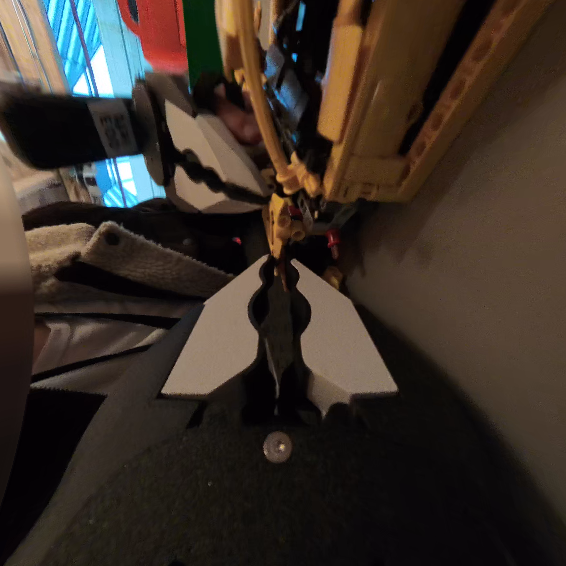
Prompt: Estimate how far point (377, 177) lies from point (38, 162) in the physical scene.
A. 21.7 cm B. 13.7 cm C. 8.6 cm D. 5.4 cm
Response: A

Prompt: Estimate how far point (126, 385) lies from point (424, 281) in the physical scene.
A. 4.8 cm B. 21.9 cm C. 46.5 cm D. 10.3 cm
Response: D

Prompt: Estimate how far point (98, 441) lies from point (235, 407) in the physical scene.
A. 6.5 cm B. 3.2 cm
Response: B

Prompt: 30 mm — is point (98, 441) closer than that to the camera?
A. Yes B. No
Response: B

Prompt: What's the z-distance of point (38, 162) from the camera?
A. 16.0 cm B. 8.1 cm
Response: A

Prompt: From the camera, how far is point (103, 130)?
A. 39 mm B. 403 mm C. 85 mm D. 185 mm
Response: D

